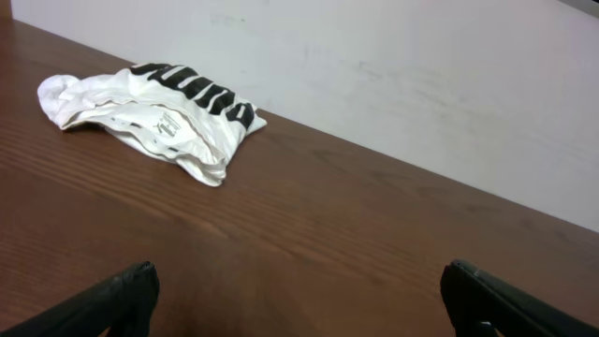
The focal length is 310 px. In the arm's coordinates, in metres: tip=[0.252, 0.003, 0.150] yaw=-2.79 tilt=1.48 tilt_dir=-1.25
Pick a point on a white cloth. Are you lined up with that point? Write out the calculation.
White cloth: at (173, 115)
Going straight down, the gripper lands: below the picture
Error right in the picture ≈ -0.139 m
Error up in the picture ≈ 0.333 m
Picture right, in the arm's axes = (cos(yaw), sin(yaw)) = (cos(-2.79), sin(-2.79)) = (-0.939, -0.344)
Picture up, in the arm's axes = (-sin(yaw), cos(yaw)) = (0.344, -0.939)
Move = error right × picture right + error up × picture up = -0.139 × (-0.939, -0.344) + 0.333 × (0.344, -0.939) = (0.245, -0.265) m
New position = tip + move = (0.252, 0.003) + (0.245, -0.265) = (0.497, -0.262) m
Distance to move = √(0.245² + (-0.265)²) = 0.361 m
Lined up (within 0.02 m)? 0.361 ≥ 0.02, so no
